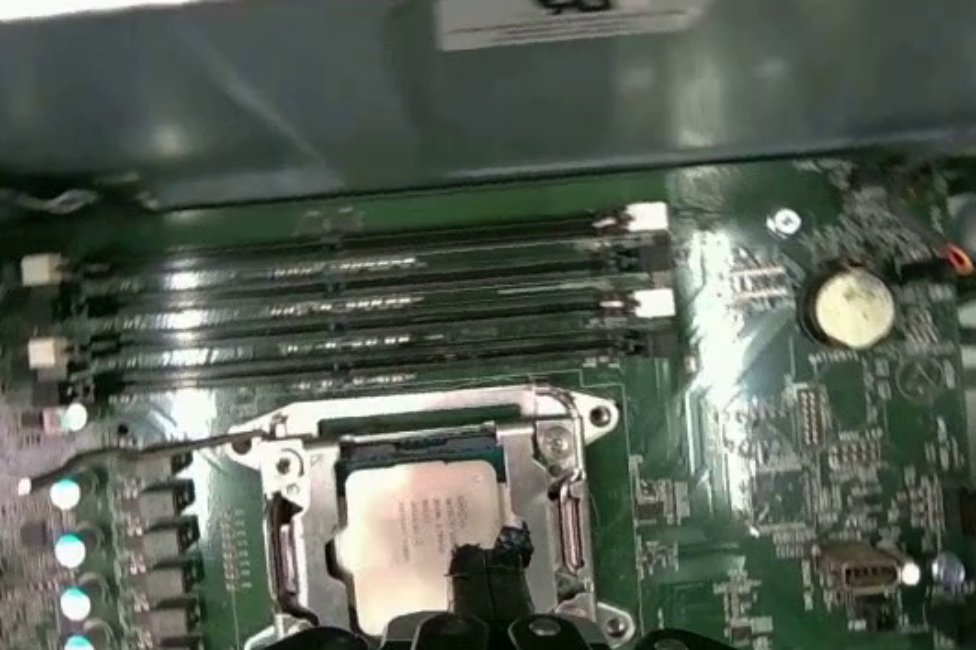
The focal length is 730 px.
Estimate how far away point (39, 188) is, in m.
0.17
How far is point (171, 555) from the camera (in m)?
0.19
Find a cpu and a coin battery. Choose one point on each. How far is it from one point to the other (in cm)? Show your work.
Cpu: at (399, 518), depth ≈ 18.5 cm
Coin battery: at (850, 307), depth ≈ 18.5 cm
Gap in the image plane ≈ 12.7 cm
Depth gap = 18.5 - 18.5 = 0.0 cm
Straight-line distance = √(gap in the image plane² + depth gap²) = √(12.7² + 0.0²) = 12.7 cm
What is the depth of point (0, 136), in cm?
12.4
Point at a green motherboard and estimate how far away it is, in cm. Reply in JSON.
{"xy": [758, 452], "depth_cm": 19.2}
